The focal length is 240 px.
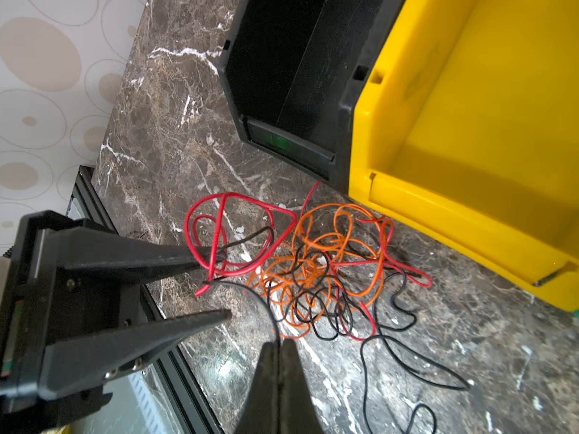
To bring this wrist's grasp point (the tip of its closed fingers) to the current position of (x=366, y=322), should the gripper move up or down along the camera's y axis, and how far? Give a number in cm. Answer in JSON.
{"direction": "down", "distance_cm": 2.8}

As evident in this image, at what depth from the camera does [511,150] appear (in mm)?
152

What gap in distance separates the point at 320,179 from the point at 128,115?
1.360ft

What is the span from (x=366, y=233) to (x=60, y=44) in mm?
589

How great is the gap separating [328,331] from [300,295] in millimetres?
36

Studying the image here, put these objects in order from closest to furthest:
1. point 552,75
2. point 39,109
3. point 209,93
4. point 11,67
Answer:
point 552,75 → point 209,93 → point 11,67 → point 39,109

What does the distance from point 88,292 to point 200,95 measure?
26.3 cm

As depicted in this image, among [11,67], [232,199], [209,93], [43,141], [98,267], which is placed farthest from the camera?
[43,141]

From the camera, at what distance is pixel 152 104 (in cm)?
37.9

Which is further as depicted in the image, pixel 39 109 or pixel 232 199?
pixel 39 109

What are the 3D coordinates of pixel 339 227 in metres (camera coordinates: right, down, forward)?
(0.042, 0.008, 0.209)

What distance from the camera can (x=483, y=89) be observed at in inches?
6.31

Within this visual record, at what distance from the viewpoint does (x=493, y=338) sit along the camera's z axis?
15.5cm

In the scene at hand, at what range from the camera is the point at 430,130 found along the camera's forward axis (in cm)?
17.4

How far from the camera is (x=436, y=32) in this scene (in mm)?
134

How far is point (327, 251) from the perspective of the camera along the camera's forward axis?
0.697ft

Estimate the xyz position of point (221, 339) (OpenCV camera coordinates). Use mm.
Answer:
(-78, 131, 275)

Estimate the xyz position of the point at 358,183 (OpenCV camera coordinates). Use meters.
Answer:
(0.044, -0.020, 0.158)

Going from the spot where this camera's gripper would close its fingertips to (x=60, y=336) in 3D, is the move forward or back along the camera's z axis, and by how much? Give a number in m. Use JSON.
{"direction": "forward", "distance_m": 0.018}

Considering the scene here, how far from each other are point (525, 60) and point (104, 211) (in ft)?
1.931

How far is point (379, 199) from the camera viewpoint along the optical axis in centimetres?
15.7

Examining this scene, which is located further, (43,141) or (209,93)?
(43,141)

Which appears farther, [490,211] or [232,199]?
[232,199]

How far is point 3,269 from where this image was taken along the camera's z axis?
0.377ft

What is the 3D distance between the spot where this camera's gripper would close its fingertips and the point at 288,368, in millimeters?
20

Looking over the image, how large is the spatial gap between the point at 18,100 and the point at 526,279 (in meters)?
0.695

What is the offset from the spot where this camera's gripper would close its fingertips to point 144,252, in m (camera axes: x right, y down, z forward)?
(-0.074, -0.032, 0.034)
